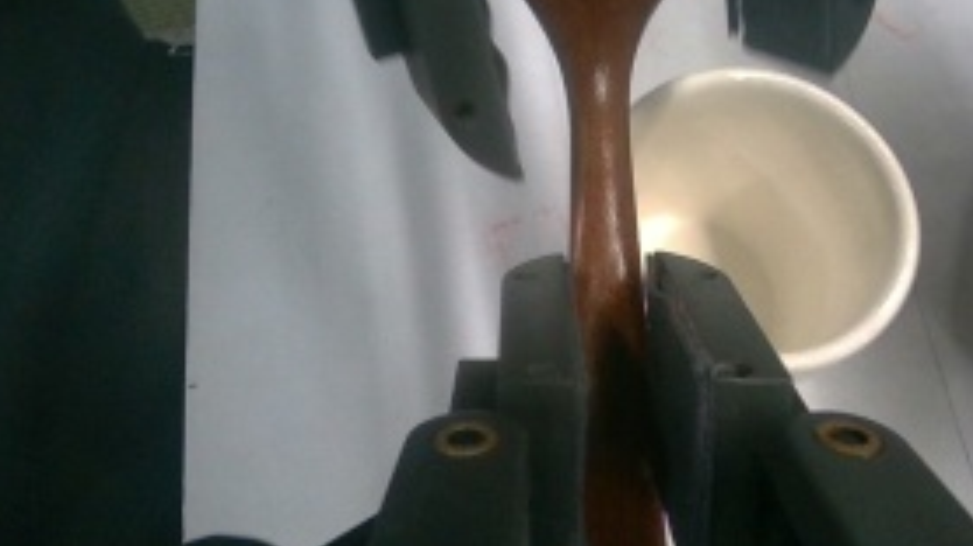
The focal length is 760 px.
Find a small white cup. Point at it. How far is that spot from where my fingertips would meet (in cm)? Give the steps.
Where the fingertips would meet: pixel (601, 319), depth ≈ 11.2 cm
Small white cup: pixel (771, 183), depth ≈ 17.5 cm
Forward = object depth - fingertip depth = 17.5 - 11.2 = 6.3 cm
Right of the fingertips ≈ 4.4 cm
Down from the fingertips ≈ -2.8 cm
Total distance = √(forward² + right² + down²) = √(6.3² + 4.4² + (-2.8)²) = 8.2 cm
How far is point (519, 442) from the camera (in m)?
0.069
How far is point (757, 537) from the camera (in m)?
0.075
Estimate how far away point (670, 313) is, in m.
0.086
